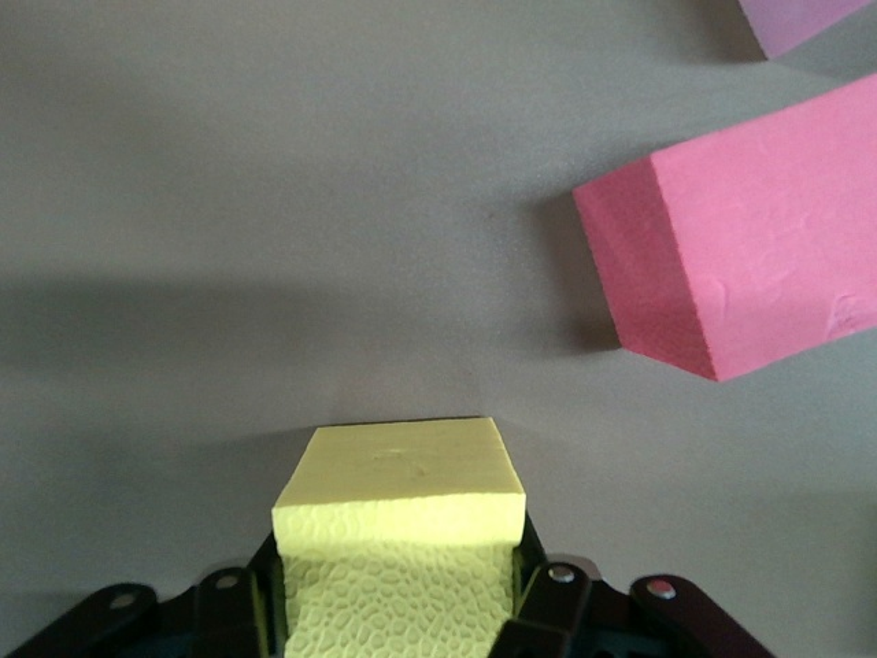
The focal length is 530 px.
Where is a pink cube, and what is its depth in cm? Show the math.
Position in the image: (732, 240)
Edges: (721, 130), (799, 351)
Apparent size = √((799 - 721)² + (351 - 130)²) = 234 px
Physical size ≈ 5.8 cm
Depth = focal length · physical size / apparent size = 530 · 5.8 / 234 = 13.1 cm
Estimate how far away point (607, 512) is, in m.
0.196
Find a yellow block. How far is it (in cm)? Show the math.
Position in the image: (400, 514)
Edges: (277, 538), (520, 538)
Apparent size = 520 - 277 = 243 px
Physical size ≈ 5.7 cm
Depth = focal length · physical size / apparent size = 530 · 5.7 / 243 = 12.4 cm
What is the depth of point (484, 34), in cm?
17.4
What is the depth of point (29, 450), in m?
0.181
